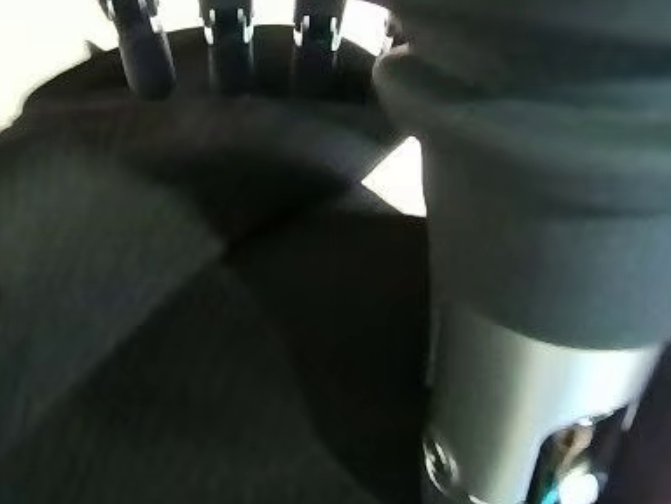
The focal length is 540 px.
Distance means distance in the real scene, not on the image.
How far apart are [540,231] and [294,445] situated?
5.3 cm

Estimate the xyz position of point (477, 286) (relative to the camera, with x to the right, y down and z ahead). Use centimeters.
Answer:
(1.7, 0.4, 7.1)

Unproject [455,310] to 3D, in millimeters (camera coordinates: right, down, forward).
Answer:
(16, 8, 77)

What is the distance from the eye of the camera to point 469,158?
0.193 ft

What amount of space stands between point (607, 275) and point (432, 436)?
0.120ft

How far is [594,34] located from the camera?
46mm

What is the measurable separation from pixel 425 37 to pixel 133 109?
79mm

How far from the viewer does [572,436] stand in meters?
0.079

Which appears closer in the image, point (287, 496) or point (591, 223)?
point (591, 223)

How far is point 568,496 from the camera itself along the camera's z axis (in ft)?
0.271

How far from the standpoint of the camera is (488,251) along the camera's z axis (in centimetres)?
6.7

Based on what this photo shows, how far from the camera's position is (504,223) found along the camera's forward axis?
0.063 metres

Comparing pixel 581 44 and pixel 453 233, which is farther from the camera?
pixel 453 233

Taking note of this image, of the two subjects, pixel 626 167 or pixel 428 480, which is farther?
pixel 428 480

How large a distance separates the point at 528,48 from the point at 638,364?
45mm

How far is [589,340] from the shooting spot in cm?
6.9

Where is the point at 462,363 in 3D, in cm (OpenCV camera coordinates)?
(1.7, 1.5, 7.8)

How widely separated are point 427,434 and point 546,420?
1.7cm

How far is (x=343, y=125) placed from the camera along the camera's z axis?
4.82 inches

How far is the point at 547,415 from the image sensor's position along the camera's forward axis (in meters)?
0.076
